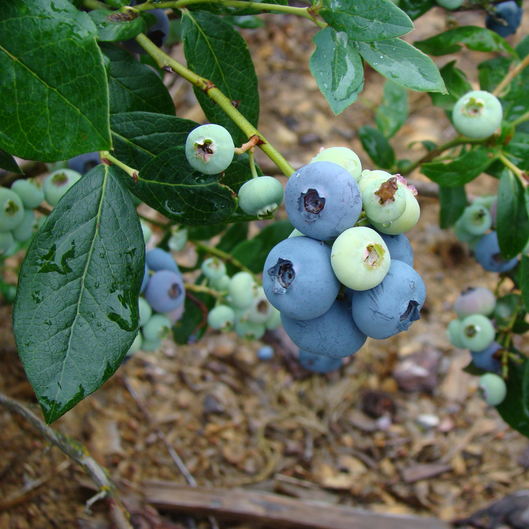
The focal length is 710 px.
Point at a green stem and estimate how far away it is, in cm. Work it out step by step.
Pixel: (215, 97)
Edge pixels: (140, 34), (292, 169)
Apparent size = √((292 − 140)² + (169 − 34)²) = 203 px
Actual size ≈ 4.3 cm
Depth = focal length × actual size ÷ apparent size = 710 × 4.3 ÷ 203 = 15.0 cm
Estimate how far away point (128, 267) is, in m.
0.152
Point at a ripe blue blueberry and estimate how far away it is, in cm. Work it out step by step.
Pixel: (327, 332)
Edge pixels: (284, 330), (367, 336)
Apparent size = √((367 − 284)² + (336 − 330)²) = 83 px
Actual size ≈ 1.6 cm
Depth = focal length × actual size ÷ apparent size = 710 × 1.6 ÷ 83 = 13.7 cm
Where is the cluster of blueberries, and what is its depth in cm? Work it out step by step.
Pixel: (345, 259)
Edge pixels: (330, 370), (353, 154)
Apparent size = √((353 − 330)² + (370 − 154)²) = 217 px
Actual size ≈ 4.0 cm
Depth = focal length × actual size ÷ apparent size = 710 × 4.0 ÷ 217 = 13.1 cm
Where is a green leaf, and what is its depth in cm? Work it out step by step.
Pixel: (80, 291)
Edge pixels: (48, 422), (106, 166)
Apparent size = √((106 − 48)² + (422 − 166)²) = 262 px
Actual size ≈ 5.4 cm
Depth = focal length × actual size ÷ apparent size = 710 × 5.4 ÷ 262 = 14.6 cm
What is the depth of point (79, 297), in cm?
14.6
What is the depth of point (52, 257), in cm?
14.7
